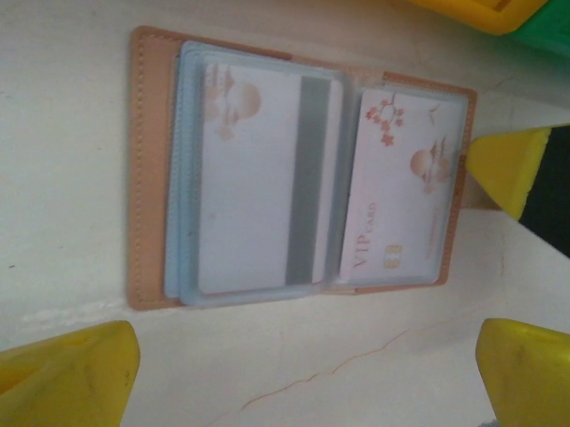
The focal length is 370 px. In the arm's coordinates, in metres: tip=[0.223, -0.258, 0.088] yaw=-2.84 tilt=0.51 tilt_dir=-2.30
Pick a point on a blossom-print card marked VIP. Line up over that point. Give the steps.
Blossom-print card marked VIP: at (403, 193)
Where the gripper would land: (242, 264)
Gap right in the image ≈ 0.078 m
Gap up in the image ≈ 0.022 m
Image right, in the arm's axes = (cos(yaw), sin(yaw)) = (cos(-2.84), sin(-2.84)) = (-0.955, -0.297)
Image up, in the arm's axes = (-sin(yaw), cos(yaw)) = (0.297, -0.955)
Move = gap right × image right + gap up × image up = 0.078 × (-0.955, -0.297) + 0.022 × (0.297, -0.955) = (-0.068, -0.044) m
New position = tip + move = (0.223, -0.258) + (-0.068, -0.044) = (0.155, -0.302) m
Length of the move = √((-0.068)² + (-0.044)²) = 0.081 m
Lined up already (within 0.02 m)? 0.081 ≥ 0.02, so no
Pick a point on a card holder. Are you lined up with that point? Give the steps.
Card holder: at (150, 165)
Where the gripper would land: (242, 264)
Gap right in the image ≈ -0.030 m
Gap up in the image ≈ 0.040 m
Image right, in the arm's axes = (cos(yaw), sin(yaw)) = (cos(-2.84), sin(-2.84)) = (-0.955, -0.297)
Image up, in the arm's axes = (-sin(yaw), cos(yaw)) = (0.297, -0.955)
Move = gap right × image right + gap up × image up = -0.030 × (-0.955, -0.297) + 0.040 × (0.297, -0.955) = (0.041, -0.029) m
New position = tip + move = (0.223, -0.258) + (0.041, -0.029) = (0.264, -0.287) m
Length of the move = √(0.041² + (-0.029)²) = 0.050 m
Lined up (within 0.02 m)? 0.050 ≥ 0.02, so no
